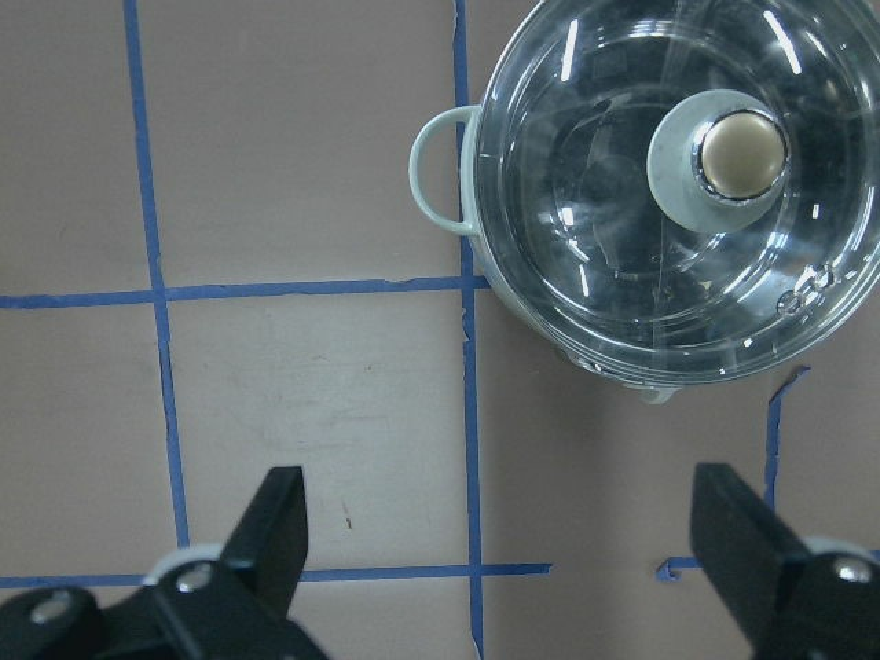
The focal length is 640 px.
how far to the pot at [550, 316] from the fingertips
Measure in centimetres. 21.0 cm.
